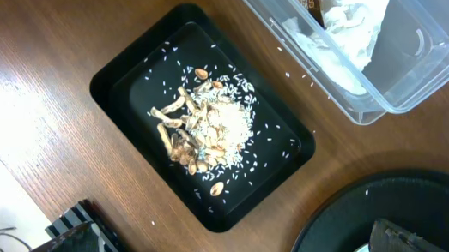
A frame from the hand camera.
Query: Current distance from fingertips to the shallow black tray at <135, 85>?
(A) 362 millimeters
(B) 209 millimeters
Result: A
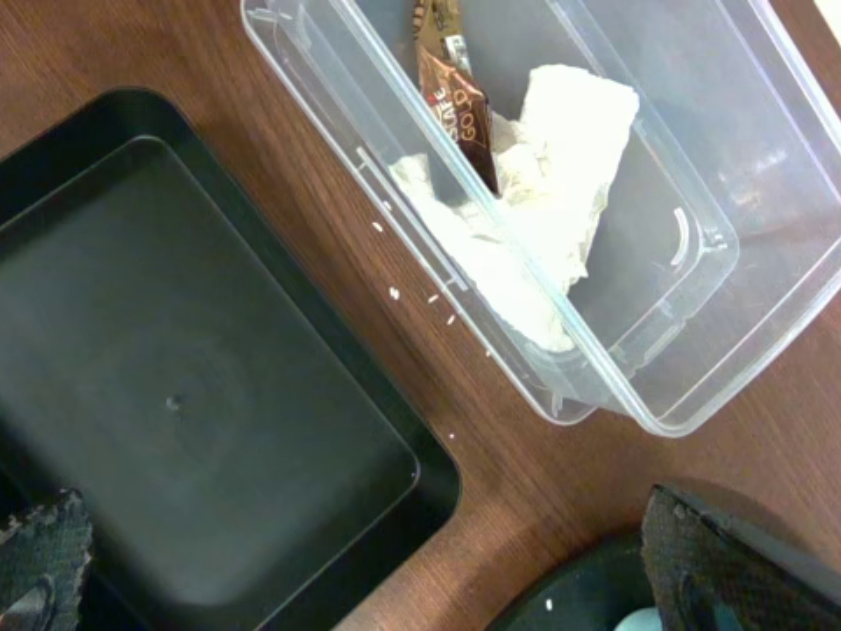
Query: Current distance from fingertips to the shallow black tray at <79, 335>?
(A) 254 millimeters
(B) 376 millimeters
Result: A
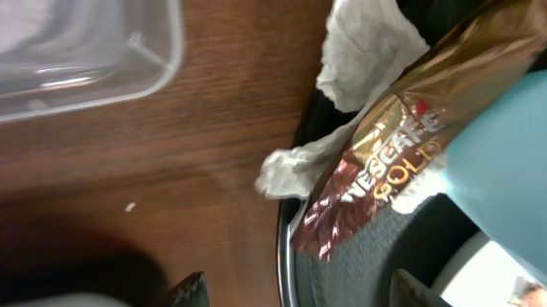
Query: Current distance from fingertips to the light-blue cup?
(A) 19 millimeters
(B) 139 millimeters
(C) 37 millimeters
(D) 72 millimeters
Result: D
